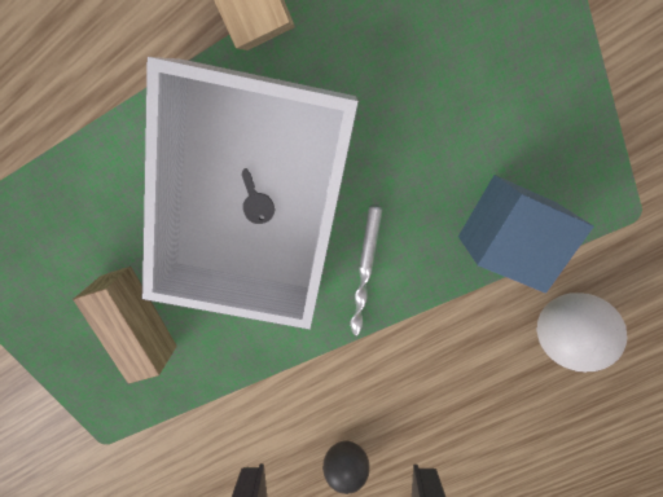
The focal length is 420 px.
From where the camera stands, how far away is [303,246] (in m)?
0.314

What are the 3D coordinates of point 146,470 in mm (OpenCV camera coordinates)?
(-185, 222, 419)

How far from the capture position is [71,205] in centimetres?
31.0

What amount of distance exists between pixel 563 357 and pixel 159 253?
288 millimetres

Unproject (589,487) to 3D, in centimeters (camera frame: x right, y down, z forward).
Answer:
(25.4, 23.5, 41.1)

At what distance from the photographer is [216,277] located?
0.315 meters

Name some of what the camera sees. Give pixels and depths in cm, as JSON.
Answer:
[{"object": "ball", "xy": [582, 331], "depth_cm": 28.3}, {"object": "key", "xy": [257, 202], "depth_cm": 29.9}, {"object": "block", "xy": [127, 324], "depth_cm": 30.5}, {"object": "tray", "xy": [213, 192], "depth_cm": 30.0}, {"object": "cube", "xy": [522, 234], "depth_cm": 25.6}]

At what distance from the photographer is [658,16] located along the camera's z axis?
0.827ft

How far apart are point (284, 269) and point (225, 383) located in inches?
5.06

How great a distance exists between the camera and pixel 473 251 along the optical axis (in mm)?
278

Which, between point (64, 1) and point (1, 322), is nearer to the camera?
point (64, 1)

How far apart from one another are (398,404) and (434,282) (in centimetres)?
12.6

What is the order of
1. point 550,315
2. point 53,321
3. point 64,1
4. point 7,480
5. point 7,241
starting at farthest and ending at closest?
point 7,480 → point 53,321 → point 7,241 → point 550,315 → point 64,1

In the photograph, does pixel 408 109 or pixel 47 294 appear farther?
pixel 47 294

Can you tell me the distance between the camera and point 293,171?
11.50 inches

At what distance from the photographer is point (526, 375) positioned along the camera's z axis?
1.181ft

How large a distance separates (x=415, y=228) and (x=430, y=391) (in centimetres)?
15.6

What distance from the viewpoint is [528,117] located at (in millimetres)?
277
